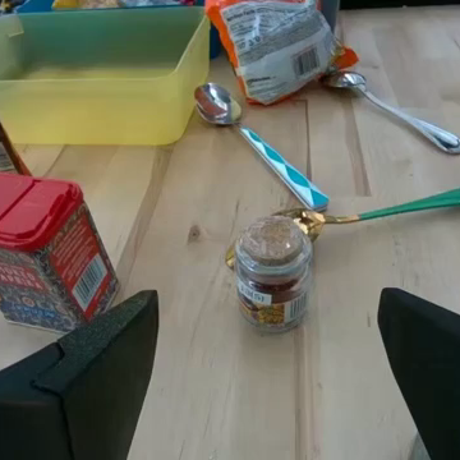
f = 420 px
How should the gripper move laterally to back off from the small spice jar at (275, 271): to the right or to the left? left
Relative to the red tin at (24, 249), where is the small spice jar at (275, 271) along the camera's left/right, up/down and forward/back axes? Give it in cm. right by 11.6 cm, down by 1.1 cm and forward by 1.2 cm
